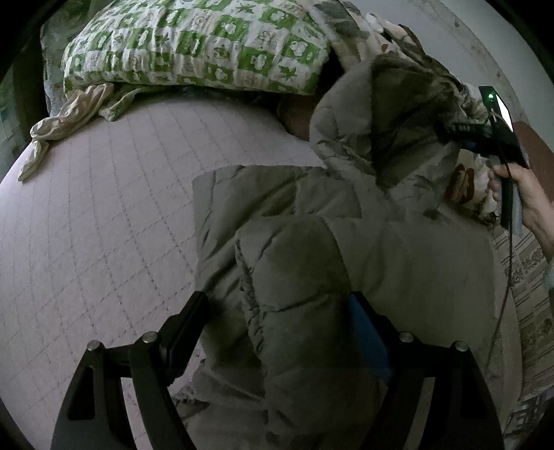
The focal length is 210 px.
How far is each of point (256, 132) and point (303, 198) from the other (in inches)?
7.70

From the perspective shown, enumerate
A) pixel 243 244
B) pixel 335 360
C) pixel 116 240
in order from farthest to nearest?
pixel 116 240, pixel 243 244, pixel 335 360

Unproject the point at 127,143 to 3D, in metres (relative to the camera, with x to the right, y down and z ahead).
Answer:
(-0.201, -0.127, 0.215)

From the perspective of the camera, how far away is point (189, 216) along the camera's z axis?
0.642ft

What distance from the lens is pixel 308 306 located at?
95 millimetres

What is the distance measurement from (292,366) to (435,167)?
0.342 metres

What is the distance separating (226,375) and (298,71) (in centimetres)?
31.7

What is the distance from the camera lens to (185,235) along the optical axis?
0.603ft

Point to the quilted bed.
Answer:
[86, 225]

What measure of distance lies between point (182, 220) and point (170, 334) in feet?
0.455

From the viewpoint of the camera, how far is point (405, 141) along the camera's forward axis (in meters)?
0.268

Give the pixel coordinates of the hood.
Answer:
(391, 114)

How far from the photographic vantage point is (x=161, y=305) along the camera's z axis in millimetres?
144

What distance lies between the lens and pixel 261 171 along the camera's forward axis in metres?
0.168

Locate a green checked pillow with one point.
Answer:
[194, 45]

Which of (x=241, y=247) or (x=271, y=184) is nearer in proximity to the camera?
(x=241, y=247)

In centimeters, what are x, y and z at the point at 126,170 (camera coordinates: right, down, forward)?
(-17.7, -7.8, 19.6)

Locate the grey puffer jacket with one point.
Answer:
(416, 263)

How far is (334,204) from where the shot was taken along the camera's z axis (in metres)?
0.177

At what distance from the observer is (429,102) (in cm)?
20.9

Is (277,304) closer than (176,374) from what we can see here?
No
